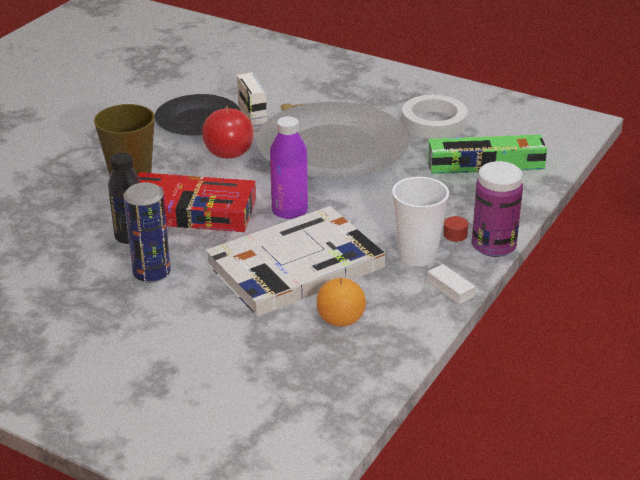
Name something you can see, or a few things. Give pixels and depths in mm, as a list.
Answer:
- box (205,201): 1748 mm

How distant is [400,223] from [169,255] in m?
0.320

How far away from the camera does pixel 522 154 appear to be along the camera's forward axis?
186.2 centimetres

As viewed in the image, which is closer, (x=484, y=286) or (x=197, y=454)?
(x=197, y=454)

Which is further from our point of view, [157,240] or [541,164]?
[541,164]

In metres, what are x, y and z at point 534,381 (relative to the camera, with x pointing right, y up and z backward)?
(0.500, -0.330, -2.789)

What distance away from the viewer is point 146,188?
1.592 meters

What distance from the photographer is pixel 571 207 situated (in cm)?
339.3

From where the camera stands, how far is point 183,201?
1.749m

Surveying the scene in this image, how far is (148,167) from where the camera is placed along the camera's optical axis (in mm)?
1848

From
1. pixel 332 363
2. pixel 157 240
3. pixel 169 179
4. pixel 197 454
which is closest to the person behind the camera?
pixel 197 454

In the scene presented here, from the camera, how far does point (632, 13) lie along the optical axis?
4.474 meters

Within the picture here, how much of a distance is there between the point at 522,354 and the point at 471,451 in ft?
1.179

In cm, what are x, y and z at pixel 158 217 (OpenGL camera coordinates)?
(-21.4, 3.0, -158.7)

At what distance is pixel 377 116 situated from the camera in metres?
1.994

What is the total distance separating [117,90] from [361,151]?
0.477 m

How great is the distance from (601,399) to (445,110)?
1014 millimetres

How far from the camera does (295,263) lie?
1637 mm
